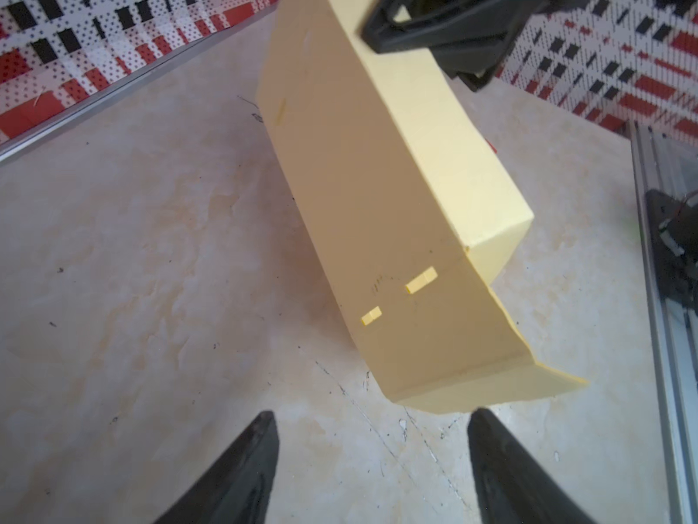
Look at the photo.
[INFO] line length the spot at pixel (463,449) to the spot at pixel (367,33) (cm): 28.7
[INFO] Distance (the spot at pixel (186,145), the spot at pixel (359,379)) (cm): 32.5
[INFO] camera depth of the spot at pixel (655,54) (cm): 47.2
[INFO] foreground pick, the spot at pixel (463,449) vs the spot at pixel (367,33): spot at pixel (367,33)
